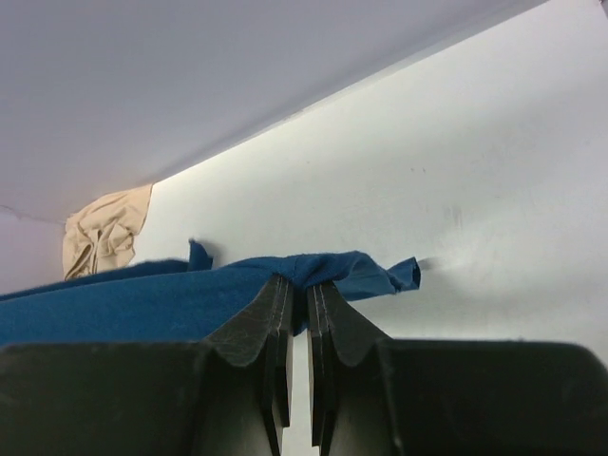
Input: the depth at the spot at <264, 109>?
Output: 66.1 centimetres
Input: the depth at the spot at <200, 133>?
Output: 69.8 centimetres
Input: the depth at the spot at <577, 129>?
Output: 45.7 centimetres
